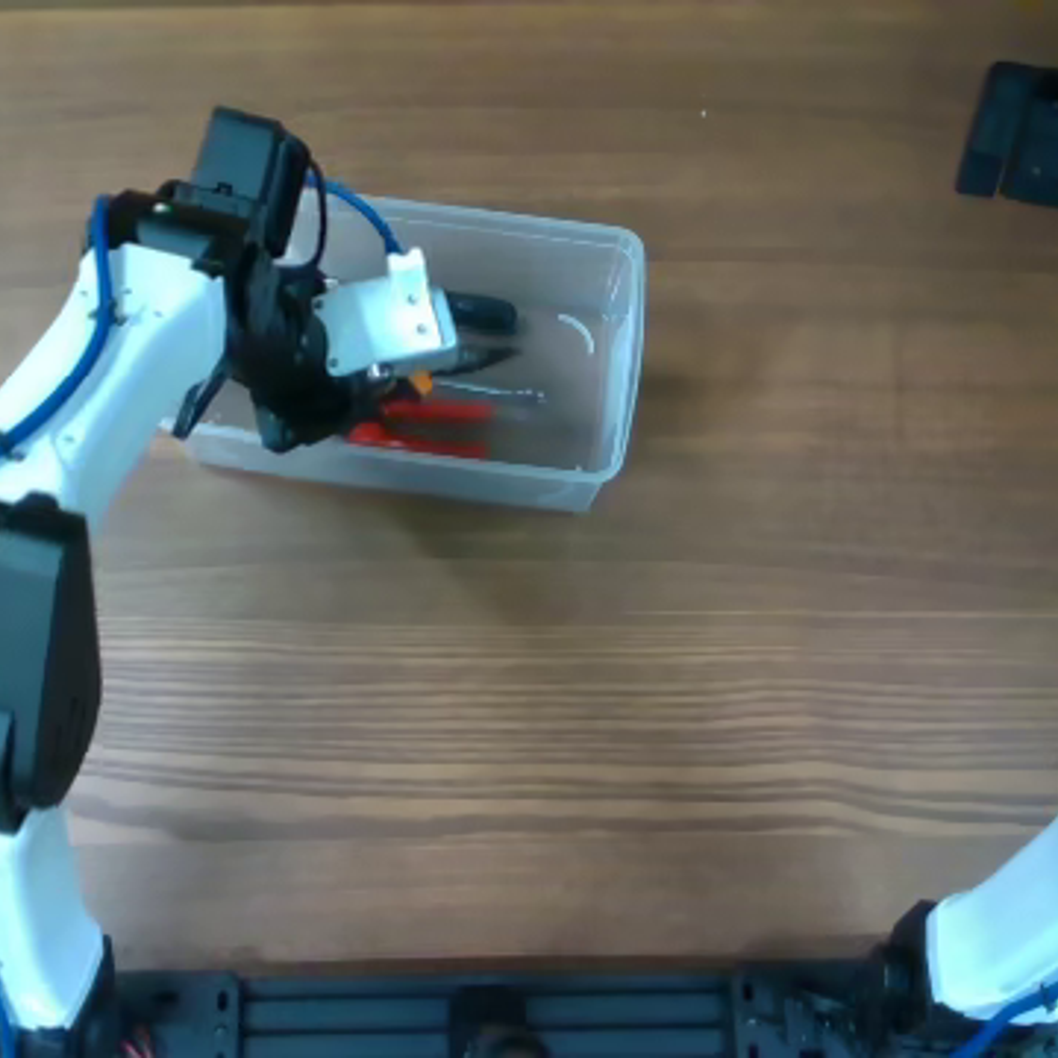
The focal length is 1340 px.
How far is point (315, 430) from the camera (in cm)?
78.6
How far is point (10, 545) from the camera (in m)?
0.467
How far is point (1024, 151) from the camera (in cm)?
68.5
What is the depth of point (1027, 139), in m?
0.683
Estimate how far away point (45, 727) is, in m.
0.486
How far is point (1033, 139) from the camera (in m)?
0.682
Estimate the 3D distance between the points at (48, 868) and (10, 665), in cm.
16.3
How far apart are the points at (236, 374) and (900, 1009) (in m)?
0.496
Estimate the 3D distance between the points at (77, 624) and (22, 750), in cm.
4.9
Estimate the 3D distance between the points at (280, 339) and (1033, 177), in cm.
40.2
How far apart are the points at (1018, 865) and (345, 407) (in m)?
0.424
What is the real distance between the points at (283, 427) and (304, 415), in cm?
1.5
